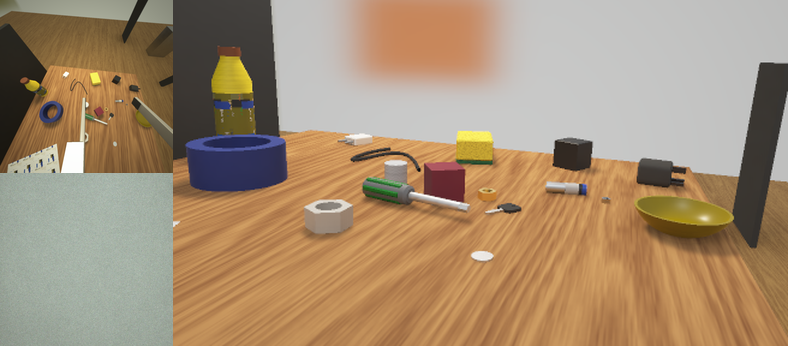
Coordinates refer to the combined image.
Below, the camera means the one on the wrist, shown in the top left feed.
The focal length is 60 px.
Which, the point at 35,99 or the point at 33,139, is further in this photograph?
the point at 35,99

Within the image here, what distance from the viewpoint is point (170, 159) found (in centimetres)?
95.6

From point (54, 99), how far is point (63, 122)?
0.508 ft

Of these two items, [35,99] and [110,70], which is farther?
[110,70]

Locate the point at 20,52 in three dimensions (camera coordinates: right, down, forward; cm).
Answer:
(-40.2, -21.1, 38.9)

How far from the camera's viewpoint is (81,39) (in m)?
2.327

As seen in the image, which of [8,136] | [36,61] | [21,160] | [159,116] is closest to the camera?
[21,160]

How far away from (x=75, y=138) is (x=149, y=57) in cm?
285.5

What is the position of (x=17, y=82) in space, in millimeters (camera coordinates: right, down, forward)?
(-423, -24, 389)

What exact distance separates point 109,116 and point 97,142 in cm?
14.4

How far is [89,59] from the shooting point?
186.9 cm

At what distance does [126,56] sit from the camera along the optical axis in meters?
1.960

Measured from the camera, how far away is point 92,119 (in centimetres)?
35.1

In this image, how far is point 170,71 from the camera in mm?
1737

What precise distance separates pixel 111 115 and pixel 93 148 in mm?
189

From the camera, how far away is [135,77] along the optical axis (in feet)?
1.683

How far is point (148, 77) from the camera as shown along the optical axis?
1.628 m
